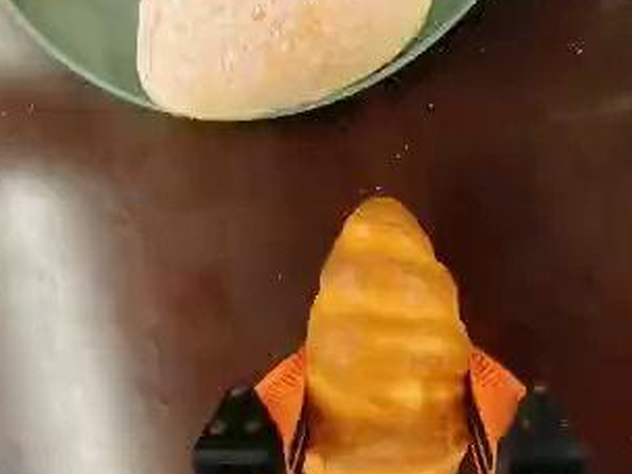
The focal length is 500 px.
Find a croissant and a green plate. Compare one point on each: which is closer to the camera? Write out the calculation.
Croissant: pixel (389, 344), depth ≈ 15.8 cm
Green plate: pixel (84, 19), depth ≈ 21.7 cm
Comparison: 15.8 < 21.7
Closer: croissant
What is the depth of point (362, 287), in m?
0.16
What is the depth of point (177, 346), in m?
0.24
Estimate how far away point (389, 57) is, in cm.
18.9
